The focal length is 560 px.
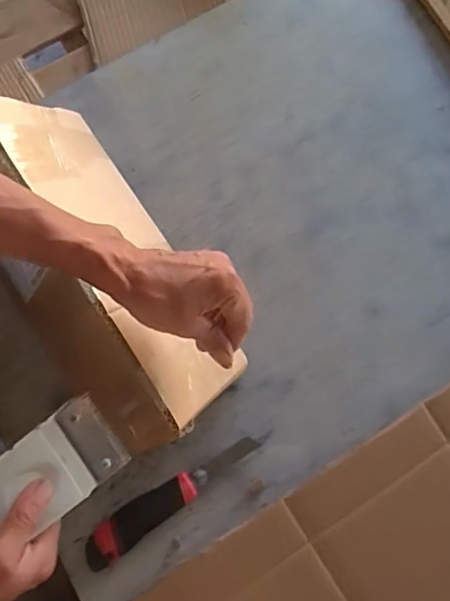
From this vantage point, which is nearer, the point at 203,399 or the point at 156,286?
the point at 156,286

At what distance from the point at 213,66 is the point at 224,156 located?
123 mm

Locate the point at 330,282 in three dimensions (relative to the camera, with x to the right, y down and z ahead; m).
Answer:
(0.124, -0.025, 0.691)

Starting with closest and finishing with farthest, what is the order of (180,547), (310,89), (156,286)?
(156,286) < (180,547) < (310,89)

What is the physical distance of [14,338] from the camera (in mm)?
641

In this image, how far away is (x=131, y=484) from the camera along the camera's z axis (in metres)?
0.651

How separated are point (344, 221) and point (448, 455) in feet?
0.971

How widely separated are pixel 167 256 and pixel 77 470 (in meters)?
0.185

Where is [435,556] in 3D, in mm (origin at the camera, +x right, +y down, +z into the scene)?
(230, 280, 680)

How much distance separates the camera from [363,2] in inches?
29.21

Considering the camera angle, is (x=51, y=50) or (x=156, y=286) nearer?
(x=156, y=286)

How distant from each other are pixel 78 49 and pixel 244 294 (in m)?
0.469

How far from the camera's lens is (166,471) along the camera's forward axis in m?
0.653

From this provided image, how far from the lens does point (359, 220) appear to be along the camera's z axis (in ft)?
2.317

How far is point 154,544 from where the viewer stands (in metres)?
0.652

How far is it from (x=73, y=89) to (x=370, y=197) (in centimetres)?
40.8

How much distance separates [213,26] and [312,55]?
0.137 m

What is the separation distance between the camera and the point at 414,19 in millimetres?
745

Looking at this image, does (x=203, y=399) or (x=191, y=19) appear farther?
(x=191, y=19)

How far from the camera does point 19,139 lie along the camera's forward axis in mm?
527

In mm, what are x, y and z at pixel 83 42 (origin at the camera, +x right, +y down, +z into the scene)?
(-194, -355, 716)

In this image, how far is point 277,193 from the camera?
2.317ft

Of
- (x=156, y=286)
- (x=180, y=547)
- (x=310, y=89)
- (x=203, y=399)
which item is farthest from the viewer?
(x=310, y=89)
